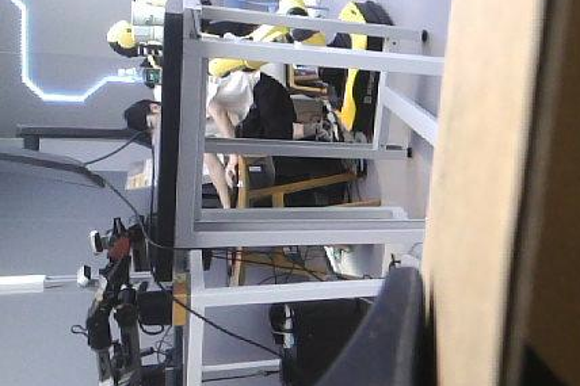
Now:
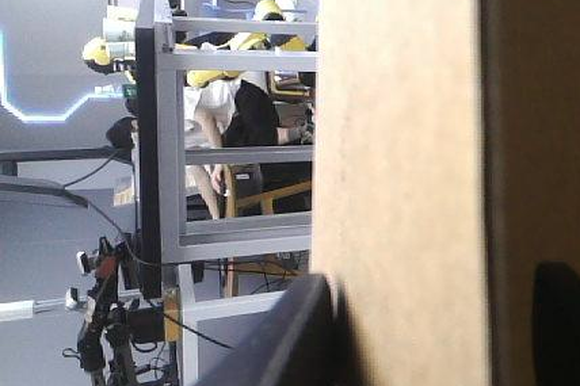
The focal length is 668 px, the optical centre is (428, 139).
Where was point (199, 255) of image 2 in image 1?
[211, 242]
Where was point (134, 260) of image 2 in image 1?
[147, 243]
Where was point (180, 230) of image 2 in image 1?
[195, 217]
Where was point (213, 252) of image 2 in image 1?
[224, 240]
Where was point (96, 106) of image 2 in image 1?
[116, 88]
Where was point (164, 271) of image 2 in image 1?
[176, 255]
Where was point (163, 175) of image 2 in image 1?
[182, 161]
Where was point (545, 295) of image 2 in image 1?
on the gripper
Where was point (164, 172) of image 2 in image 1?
[184, 158]
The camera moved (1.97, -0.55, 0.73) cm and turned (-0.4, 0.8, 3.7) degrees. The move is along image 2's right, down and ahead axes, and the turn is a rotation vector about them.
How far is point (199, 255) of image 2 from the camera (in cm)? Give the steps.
Match in image 1: (211, 242)
Lens distortion: small
Corrected for the turn = (211, 242) rotated by (0.4, -0.8, -3.7) degrees = (208, 252)
Shift in x = 208 - 199 = 9 px, too small to triangulate
Estimated depth ~ 177.5 cm
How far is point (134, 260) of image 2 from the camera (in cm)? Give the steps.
Match in image 1: (147, 243)
Lens distortion: small
Corrected for the turn = (147, 243) rotated by (0.4, -0.8, -3.7) degrees = (143, 257)
Shift in x = 143 - 134 = 9 px, too small to triangulate
Estimated depth ~ 177.4 cm
